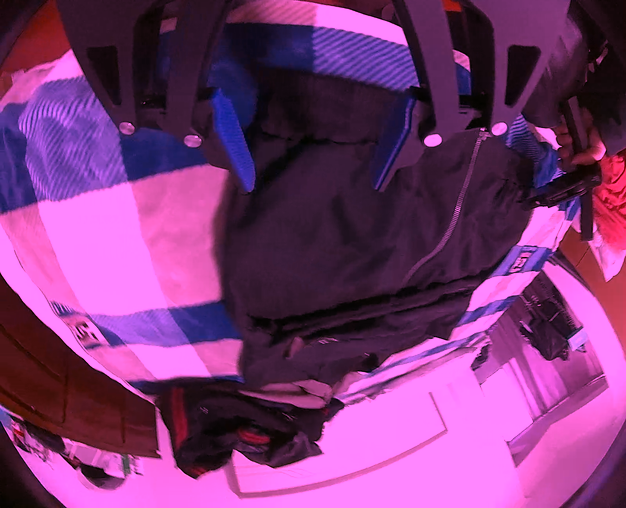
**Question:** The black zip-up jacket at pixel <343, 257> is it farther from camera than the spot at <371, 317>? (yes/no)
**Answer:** No

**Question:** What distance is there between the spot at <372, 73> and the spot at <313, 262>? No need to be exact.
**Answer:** 8 inches

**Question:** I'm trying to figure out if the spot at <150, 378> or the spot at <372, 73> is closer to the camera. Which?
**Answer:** The spot at <372, 73>

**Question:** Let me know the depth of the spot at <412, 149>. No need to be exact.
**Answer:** 3 inches

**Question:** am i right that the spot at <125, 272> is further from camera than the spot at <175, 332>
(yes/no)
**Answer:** No

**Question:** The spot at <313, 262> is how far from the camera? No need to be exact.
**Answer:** 11 inches

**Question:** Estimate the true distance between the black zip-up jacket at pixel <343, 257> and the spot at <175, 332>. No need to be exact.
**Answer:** 11 inches

